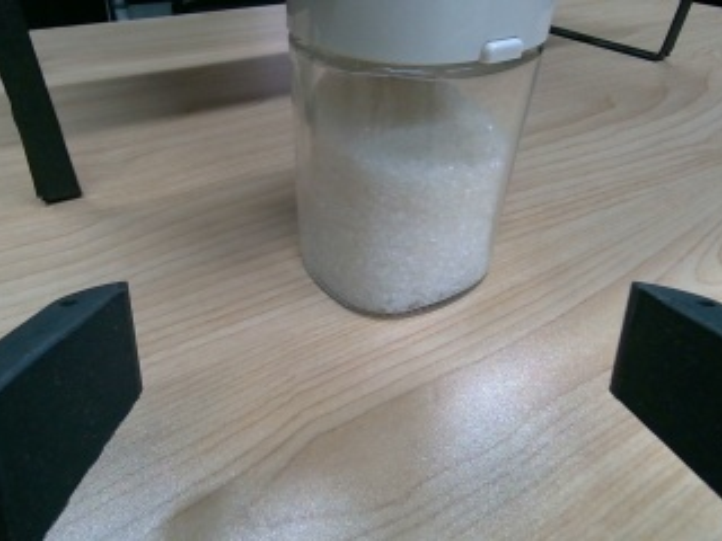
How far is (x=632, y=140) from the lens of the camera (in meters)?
0.35

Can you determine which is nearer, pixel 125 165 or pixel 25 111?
pixel 25 111

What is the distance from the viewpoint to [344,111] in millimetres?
162

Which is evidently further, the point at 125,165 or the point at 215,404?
the point at 125,165

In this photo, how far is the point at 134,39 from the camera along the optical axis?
0.50 m

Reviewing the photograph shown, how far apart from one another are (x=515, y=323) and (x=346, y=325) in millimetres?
70

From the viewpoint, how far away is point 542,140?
343 millimetres

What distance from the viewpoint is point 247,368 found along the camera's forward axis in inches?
7.05

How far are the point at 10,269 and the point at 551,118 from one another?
0.36m

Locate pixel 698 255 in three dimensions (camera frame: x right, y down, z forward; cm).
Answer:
(16.3, -0.7, 24.9)

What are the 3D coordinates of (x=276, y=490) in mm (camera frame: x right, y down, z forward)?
(-26, 66, 145)

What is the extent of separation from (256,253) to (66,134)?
19.7 centimetres

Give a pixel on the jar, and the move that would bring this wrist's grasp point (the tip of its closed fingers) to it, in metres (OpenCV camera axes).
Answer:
(400, 190), offset (0.012, -0.036, 0.059)

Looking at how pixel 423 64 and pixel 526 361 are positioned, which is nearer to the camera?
pixel 423 64

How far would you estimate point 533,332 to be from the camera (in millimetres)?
203

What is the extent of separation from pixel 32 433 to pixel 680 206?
31.9 cm

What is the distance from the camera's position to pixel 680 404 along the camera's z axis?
0.08 metres

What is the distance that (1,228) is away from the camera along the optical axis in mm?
235
